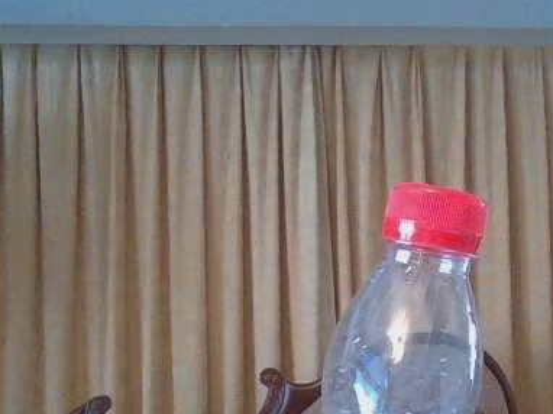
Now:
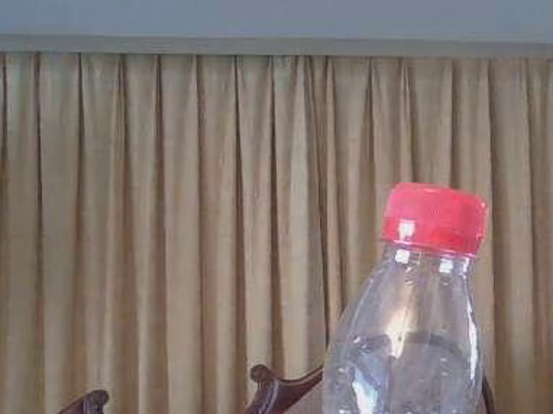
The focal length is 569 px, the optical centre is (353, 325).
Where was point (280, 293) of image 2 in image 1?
[288, 293]
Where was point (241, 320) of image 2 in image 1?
[248, 322]
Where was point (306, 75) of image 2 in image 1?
[314, 66]
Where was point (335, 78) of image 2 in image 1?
[343, 69]
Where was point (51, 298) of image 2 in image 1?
[51, 301]
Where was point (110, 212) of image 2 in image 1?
[112, 210]
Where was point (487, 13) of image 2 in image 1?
out of view
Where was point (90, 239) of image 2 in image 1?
[91, 239]
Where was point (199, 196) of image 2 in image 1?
[203, 192]
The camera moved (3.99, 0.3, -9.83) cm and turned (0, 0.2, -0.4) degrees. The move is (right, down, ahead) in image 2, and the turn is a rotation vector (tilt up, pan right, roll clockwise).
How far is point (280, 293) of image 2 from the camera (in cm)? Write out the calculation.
In image 1: (288, 293)
Lens distortion: small
With the camera's turn undone = (288, 293) rotated by (0, -0.2, 0.4) degrees = (286, 293)
Shift in x = 286 - 280 = 6 px, too small to triangulate
Depth by eye ≈ 248.1 cm
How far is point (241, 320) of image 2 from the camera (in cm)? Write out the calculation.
In image 1: (248, 322)
Lens distortion: small
With the camera's turn undone = (248, 322) rotated by (0, -0.2, 0.4) degrees = (246, 321)
Shift in x = 246 - 241 = 5 px, too small to triangulate
Depth by eye ≈ 250.6 cm
